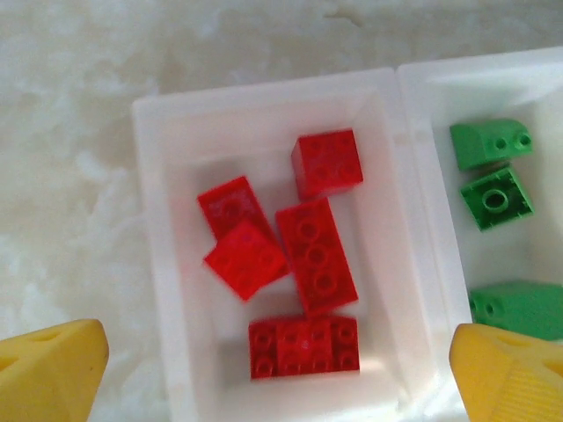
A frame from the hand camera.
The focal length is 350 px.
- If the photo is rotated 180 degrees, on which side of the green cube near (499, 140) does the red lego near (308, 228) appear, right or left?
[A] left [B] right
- B
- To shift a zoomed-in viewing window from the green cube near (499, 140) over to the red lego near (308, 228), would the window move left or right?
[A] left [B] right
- A
